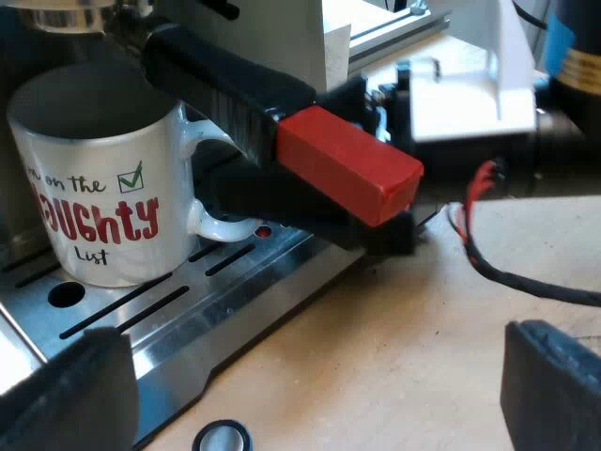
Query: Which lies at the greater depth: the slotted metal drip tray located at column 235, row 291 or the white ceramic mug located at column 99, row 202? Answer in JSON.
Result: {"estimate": "slotted metal drip tray"}
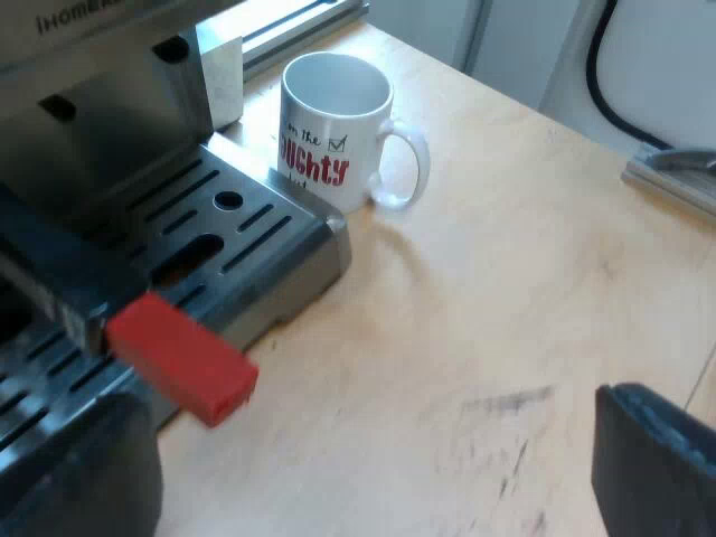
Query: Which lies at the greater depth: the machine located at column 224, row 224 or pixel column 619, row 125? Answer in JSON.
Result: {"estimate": "pixel column 619, row 125"}
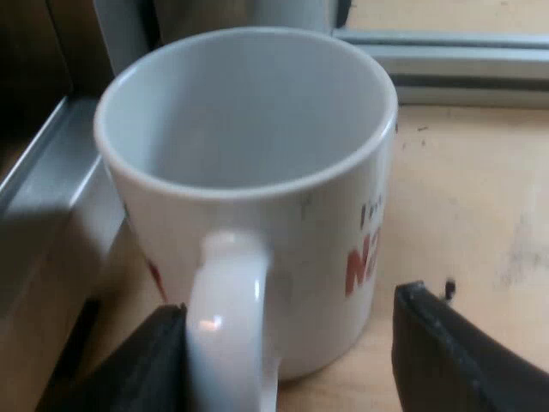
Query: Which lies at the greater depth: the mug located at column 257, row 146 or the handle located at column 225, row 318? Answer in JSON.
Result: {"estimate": "mug"}
